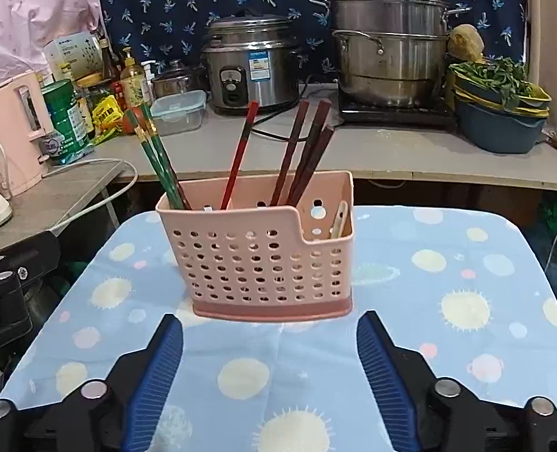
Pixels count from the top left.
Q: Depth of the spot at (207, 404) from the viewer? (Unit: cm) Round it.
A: 29 centimetres.
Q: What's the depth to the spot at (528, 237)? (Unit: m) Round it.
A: 0.78 metres.
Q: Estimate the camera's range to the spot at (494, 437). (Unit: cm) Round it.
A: 6 centimetres.
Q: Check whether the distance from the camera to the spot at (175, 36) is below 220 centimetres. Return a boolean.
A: True
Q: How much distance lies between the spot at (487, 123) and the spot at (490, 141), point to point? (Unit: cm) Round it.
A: 4 centimetres.
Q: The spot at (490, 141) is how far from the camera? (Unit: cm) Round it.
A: 62 centimetres.
